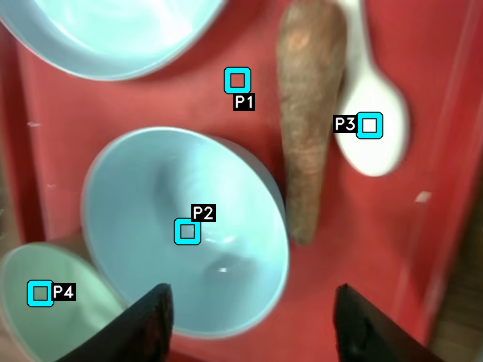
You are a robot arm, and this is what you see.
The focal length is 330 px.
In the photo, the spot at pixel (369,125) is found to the right of the gripper.
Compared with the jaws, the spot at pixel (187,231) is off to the left.
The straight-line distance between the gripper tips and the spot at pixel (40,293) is 0.22 meters.
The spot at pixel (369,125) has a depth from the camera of 0.16 meters.
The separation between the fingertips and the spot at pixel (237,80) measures 0.13 meters.
